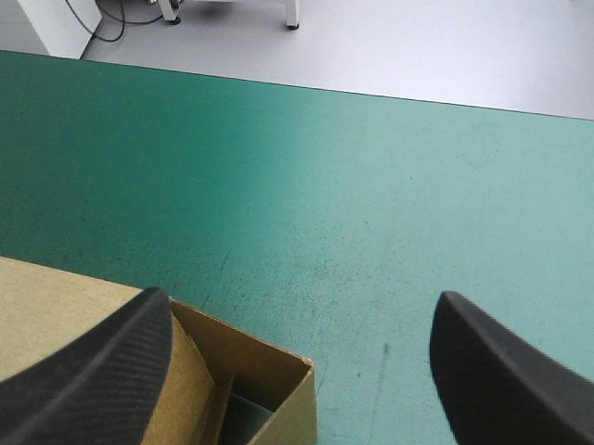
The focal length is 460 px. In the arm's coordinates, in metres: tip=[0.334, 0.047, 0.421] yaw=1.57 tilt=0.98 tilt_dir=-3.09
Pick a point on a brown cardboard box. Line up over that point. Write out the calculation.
Brown cardboard box: pixel (195, 405)
Going straight down, the gripper lands: below the image
Error right in the image: about -0.107 m
Error up in the image: about 0.042 m
Image right, in the arm's axes = (cos(yaw), sin(yaw)) = (cos(1.57), sin(1.57)) = (0.001, 1.000)
Image up, in the arm's axes = (-sin(yaw), cos(yaw)) = (-1.000, 0.001)
Move = error right * image right + error up * image up = -0.107 * (0.001, 1.000) + 0.042 * (-1.000, 0.001) = (-0.042, -0.107) m
New position = tip + move = (0.334, 0.047) + (-0.042, -0.107) = (0.292, -0.060) m
Distance to move = sqrt((-0.042)^2 + (-0.107)^2) = 0.115 m
Lined up already (within 0.02 m)? 0.115 >= 0.02, so no
